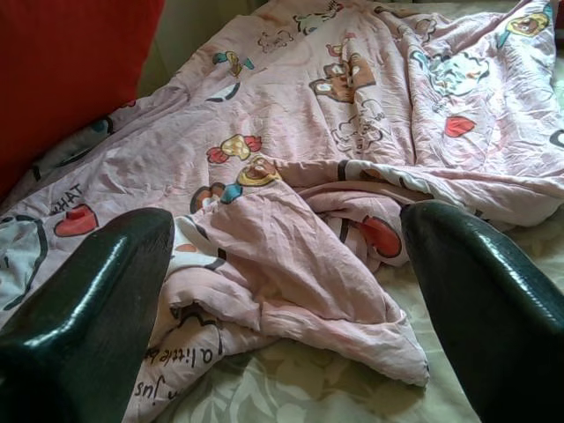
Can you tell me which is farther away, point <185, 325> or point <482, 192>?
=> Point <482, 192>.
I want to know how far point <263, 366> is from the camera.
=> 38.1 centimetres.
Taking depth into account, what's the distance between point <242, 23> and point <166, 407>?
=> 106.2 centimetres.
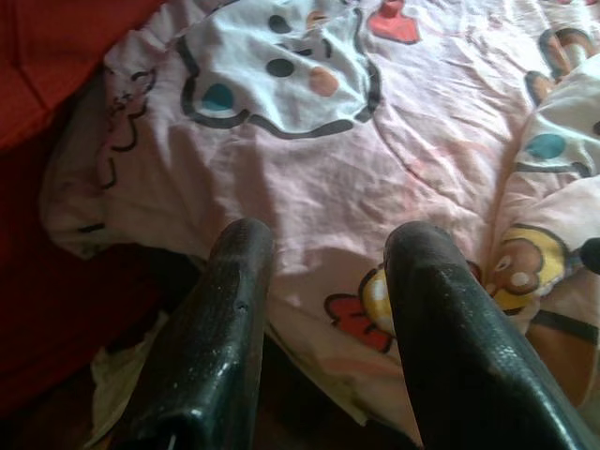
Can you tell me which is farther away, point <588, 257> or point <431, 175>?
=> Point <431, 175>.
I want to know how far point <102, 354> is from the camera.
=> 58.7 centimetres.
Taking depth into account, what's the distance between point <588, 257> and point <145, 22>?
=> 42.1 centimetres.
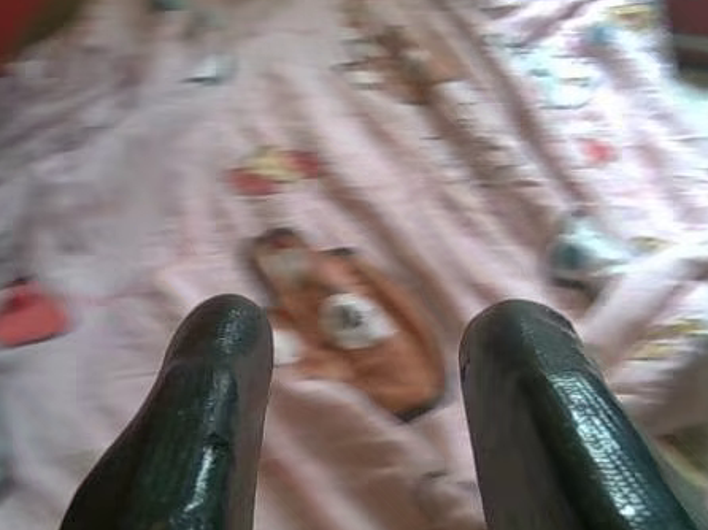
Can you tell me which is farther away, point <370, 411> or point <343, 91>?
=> Point <343, 91>.
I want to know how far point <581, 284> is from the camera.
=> 58.9 centimetres.
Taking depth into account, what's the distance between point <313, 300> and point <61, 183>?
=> 23.7 centimetres.
